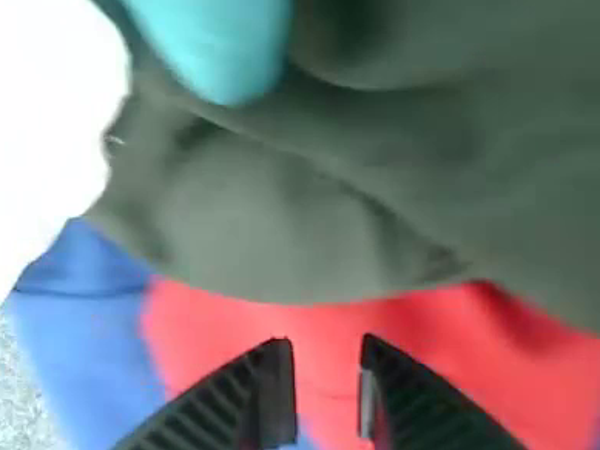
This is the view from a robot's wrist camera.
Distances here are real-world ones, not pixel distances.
Operator: Kindly provide the distance between pixel <54, 364> and pixel <122, 308>.
Robot: ~1.1 in
Operator: Kindly provide the distance between pixel <71, 279> and pixel <99, 402>.
Robot: ~1.6 in
Operator: Kindly provide the distance between pixel <36, 318> and pixel <412, 421>.
Robot: ~5.1 in
Operator: How far away from the viewer does pixel <71, 279> sit?
Robot: ~7.5 in
Operator: Is pixel <99, 402> further away from the camera than pixel <412, 421>?
Robot: yep
Operator: the depth at pixel <36, 318>?
Robot: ~7.7 in
Operator: What's the range from the camera to pixel <122, 308>?
Robot: ~7.7 in
